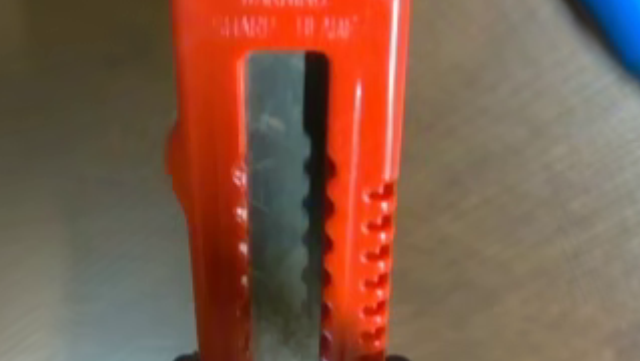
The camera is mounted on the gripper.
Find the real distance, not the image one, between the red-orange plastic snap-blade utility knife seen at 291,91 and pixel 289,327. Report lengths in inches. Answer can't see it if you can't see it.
1.1 inches
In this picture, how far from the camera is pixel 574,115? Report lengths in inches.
4.8 inches
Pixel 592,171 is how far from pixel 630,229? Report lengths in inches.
0.6 inches
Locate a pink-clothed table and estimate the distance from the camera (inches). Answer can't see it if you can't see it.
can't see it
